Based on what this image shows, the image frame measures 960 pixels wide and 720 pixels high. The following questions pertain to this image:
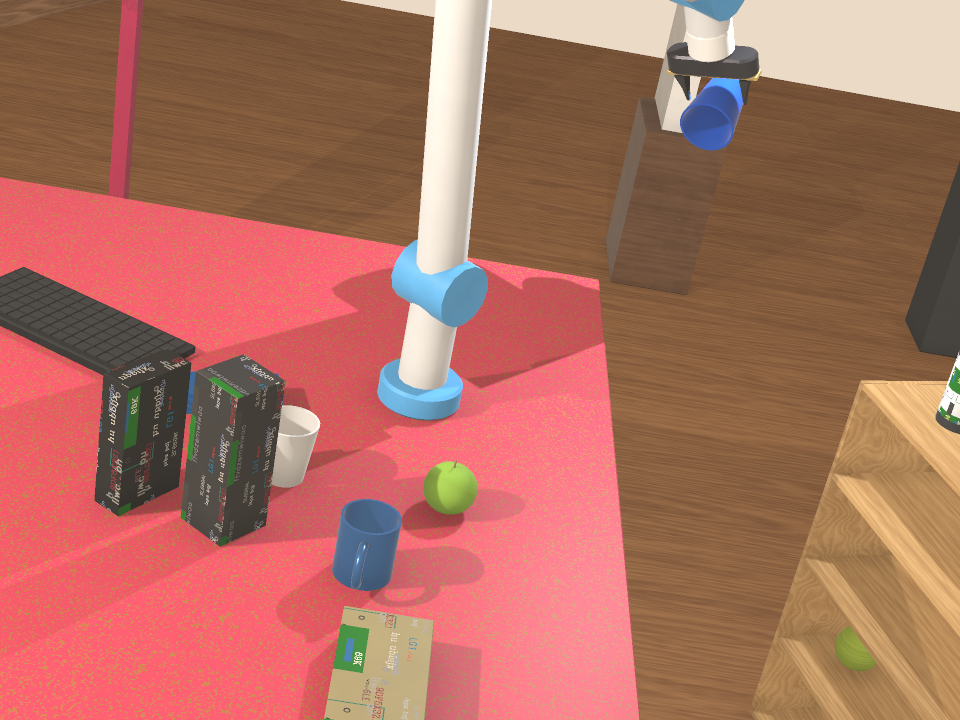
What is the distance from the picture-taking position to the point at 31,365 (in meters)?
2.02

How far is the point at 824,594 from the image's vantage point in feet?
8.95

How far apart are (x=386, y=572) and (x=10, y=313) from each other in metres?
0.69

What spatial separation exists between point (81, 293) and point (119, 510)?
0.50 m

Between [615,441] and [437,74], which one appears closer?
[437,74]

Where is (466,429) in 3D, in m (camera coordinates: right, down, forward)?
(-0.018, 0.090, 2.072)

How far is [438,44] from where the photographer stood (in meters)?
1.83

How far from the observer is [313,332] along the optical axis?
2226mm

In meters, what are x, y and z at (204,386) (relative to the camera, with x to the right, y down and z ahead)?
(-0.294, 0.028, 1.701)

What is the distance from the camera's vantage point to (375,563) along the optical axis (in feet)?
5.66

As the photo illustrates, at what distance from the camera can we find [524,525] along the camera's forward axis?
6.245 feet

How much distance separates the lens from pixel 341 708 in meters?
1.51

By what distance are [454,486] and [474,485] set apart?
0.03m

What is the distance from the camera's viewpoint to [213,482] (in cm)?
173.7

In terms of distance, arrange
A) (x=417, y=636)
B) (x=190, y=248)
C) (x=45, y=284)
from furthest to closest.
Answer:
(x=190, y=248) > (x=45, y=284) > (x=417, y=636)

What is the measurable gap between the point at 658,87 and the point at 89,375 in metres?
2.60

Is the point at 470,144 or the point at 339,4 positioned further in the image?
the point at 339,4

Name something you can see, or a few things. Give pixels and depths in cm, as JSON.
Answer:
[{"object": "cup", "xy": [713, 114], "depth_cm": 236.1}]
